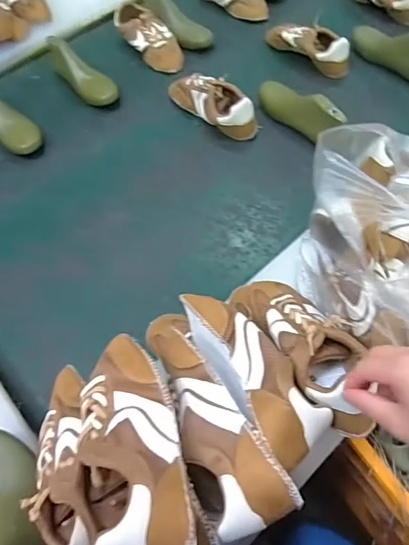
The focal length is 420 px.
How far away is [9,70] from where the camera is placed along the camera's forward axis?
1.025 m

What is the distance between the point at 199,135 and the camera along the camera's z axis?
2.911 feet

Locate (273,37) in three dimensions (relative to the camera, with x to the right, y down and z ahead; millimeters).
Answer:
(167, -558, 982)

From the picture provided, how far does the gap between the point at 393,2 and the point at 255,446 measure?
110.6cm

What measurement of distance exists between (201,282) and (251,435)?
0.343 meters

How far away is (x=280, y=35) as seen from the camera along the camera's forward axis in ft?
3.160

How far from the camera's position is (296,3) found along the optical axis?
1.095m

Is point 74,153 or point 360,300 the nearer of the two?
point 360,300

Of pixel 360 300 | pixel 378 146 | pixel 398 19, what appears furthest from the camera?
pixel 398 19

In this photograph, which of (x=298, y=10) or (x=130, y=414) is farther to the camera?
(x=298, y=10)

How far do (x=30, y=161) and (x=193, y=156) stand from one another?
34.1 centimetres

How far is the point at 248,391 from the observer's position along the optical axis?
42.1 cm

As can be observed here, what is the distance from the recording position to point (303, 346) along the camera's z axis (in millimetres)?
427

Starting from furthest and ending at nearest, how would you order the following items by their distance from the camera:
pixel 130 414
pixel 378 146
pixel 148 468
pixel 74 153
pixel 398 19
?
1. pixel 398 19
2. pixel 74 153
3. pixel 378 146
4. pixel 130 414
5. pixel 148 468

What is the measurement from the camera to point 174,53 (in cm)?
100.8

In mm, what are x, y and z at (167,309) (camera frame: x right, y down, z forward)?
(-59, 62, 687)

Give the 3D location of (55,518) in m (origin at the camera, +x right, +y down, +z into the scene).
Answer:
(-0.149, 0.250, 0.431)

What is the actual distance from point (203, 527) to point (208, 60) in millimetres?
973

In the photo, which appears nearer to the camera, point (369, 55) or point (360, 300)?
point (360, 300)

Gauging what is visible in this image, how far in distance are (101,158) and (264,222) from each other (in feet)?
1.267

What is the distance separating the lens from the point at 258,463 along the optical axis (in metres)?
0.367

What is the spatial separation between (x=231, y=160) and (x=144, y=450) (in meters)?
0.616

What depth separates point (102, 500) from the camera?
1.221 ft
